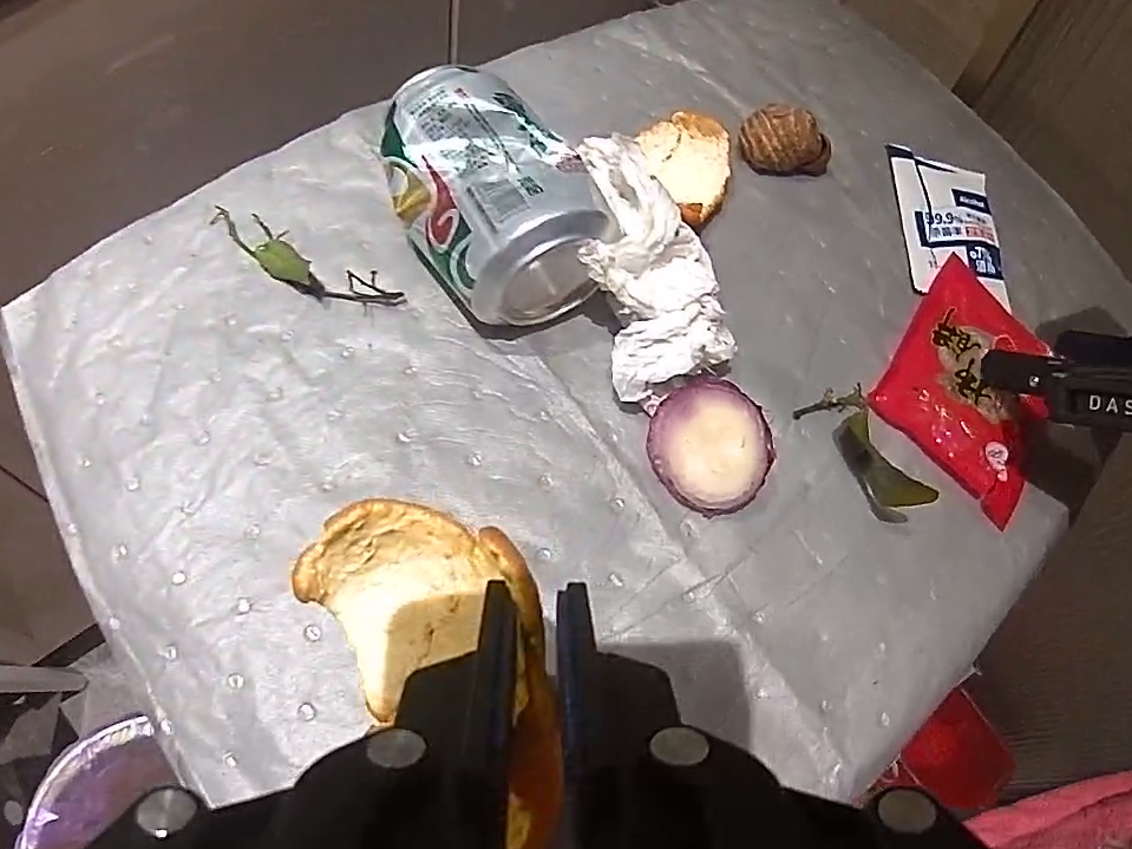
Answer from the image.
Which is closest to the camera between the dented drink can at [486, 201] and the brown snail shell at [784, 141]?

The dented drink can

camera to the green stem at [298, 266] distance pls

28.9 cm

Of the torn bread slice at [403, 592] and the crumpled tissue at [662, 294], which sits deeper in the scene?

The crumpled tissue

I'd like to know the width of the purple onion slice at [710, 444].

5.1 cm

